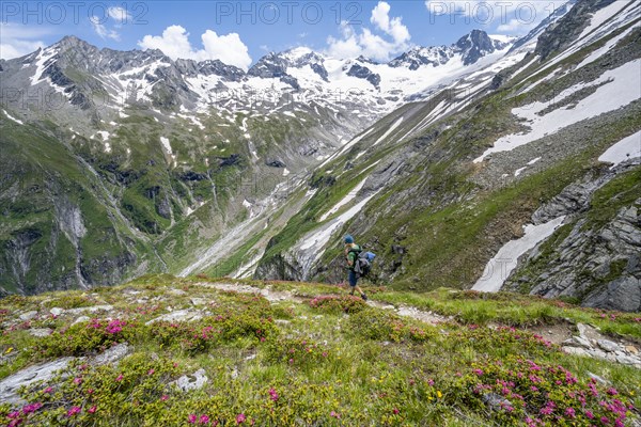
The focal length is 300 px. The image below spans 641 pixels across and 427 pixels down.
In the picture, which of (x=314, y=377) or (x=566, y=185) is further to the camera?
(x=566, y=185)

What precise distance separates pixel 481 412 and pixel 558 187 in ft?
122

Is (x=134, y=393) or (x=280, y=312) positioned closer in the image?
(x=134, y=393)

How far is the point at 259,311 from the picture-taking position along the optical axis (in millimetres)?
12375

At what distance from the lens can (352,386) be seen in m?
6.79

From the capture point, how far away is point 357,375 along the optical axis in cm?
747

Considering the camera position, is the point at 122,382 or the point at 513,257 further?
the point at 513,257

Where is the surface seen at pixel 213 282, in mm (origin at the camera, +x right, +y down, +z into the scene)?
(-9180, 5892, 25328)

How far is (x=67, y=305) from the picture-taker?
48.8ft

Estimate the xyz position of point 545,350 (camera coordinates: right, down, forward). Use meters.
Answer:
(6.44, 3.93, 8.48)

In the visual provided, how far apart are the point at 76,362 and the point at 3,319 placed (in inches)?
363

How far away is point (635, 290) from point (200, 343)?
22.9m

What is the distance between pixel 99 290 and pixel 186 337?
51.7 feet

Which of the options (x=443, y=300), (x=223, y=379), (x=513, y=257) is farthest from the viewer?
(x=513, y=257)

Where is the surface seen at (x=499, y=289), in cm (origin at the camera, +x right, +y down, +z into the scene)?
(1670, 713, 2764)

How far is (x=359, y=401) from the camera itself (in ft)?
20.3

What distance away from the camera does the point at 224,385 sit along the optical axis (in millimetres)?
6578

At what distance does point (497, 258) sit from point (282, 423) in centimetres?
3388

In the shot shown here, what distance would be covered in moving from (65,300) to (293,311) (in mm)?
12286

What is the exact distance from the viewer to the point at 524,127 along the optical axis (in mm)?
55219

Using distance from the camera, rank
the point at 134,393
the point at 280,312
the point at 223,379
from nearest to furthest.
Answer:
the point at 134,393, the point at 223,379, the point at 280,312

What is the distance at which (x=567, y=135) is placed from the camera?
4431cm

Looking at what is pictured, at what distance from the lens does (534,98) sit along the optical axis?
6412 cm
